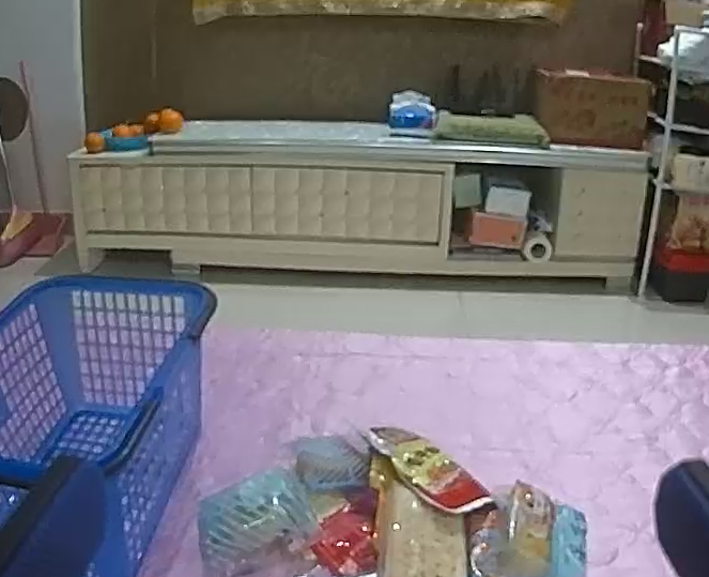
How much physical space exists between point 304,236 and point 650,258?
102.0cm

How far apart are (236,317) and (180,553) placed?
1272mm

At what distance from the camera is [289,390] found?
62.1cm

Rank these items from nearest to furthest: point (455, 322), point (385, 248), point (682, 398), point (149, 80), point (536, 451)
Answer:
point (536, 451) → point (682, 398) → point (455, 322) → point (385, 248) → point (149, 80)

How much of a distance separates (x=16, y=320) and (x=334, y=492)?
0.292m

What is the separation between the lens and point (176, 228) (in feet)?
6.095

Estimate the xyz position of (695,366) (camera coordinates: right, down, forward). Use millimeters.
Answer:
(381, 90, 662)

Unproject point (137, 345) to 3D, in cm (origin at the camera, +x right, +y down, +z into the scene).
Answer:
(-19.1, 5.0, 55.3)

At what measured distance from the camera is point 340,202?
1804 mm

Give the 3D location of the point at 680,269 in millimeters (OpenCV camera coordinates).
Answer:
(945, -53, 1738)

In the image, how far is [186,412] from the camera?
48.3 centimetres

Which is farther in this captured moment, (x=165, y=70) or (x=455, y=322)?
(x=165, y=70)

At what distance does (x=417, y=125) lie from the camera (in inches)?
70.13

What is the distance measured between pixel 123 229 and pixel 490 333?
109.6cm

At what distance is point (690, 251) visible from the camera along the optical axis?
174.7 centimetres

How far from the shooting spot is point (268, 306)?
68.39 inches

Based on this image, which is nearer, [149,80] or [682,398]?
[682,398]

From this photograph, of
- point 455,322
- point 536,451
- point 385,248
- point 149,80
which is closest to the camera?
point 536,451

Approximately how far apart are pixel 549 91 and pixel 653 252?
56.3 centimetres

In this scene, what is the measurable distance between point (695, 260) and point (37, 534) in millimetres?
1960

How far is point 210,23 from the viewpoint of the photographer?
6.396ft

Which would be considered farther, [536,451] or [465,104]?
[465,104]

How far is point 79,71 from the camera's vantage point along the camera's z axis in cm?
198.8
